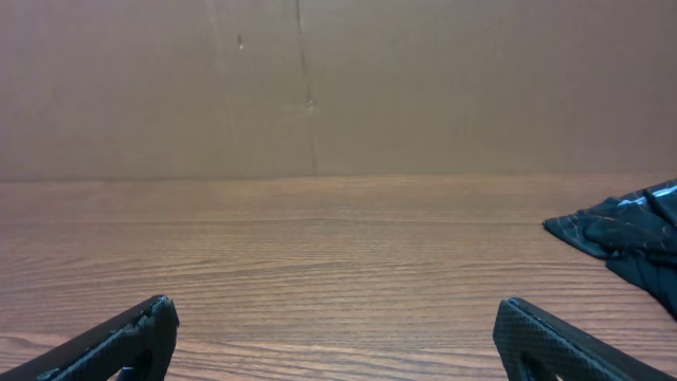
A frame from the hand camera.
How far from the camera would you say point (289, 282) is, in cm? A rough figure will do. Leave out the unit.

38

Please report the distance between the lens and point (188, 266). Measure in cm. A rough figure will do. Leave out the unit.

42

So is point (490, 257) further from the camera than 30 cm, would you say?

Yes

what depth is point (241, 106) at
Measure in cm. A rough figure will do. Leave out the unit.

60

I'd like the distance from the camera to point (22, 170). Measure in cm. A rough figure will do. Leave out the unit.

72

